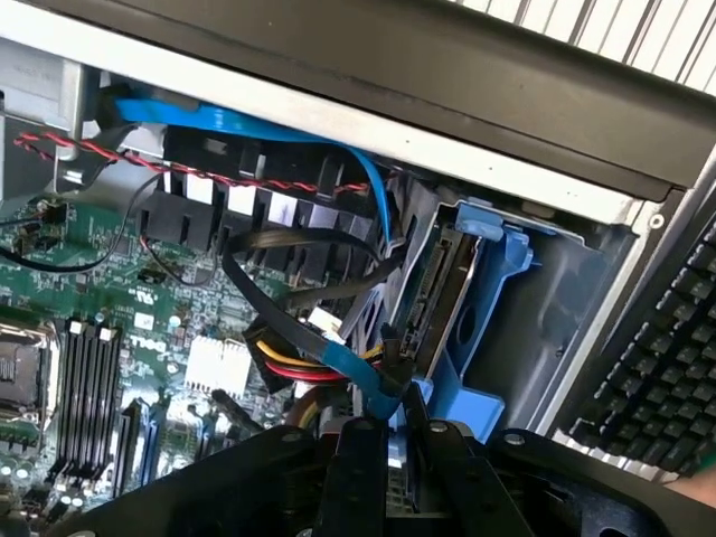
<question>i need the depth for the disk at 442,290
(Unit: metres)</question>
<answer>0.176m.</answer>
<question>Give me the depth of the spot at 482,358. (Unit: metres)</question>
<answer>0.246m.</answer>
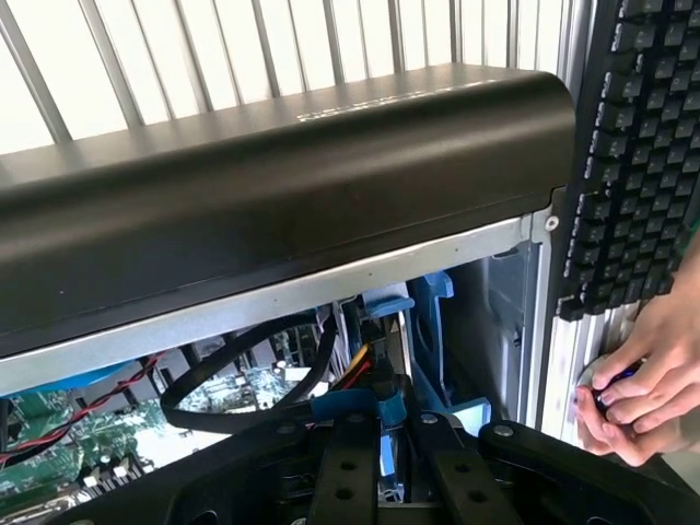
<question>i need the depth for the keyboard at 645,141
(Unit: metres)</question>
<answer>0.305m.</answer>
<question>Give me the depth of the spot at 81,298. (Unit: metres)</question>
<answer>0.106m.</answer>
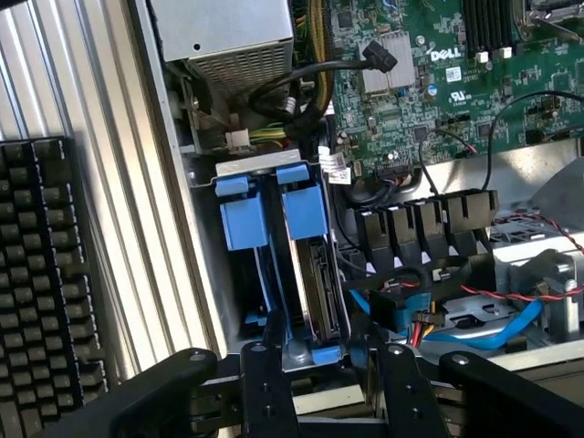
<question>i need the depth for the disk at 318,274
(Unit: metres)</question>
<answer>0.203m.</answer>
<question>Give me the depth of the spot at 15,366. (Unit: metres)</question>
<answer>0.333m.</answer>
